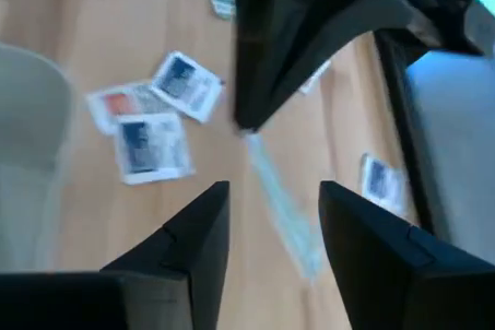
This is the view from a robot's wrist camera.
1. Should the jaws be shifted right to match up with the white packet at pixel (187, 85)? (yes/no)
No
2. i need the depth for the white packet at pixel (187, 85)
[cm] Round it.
Around 28 cm.
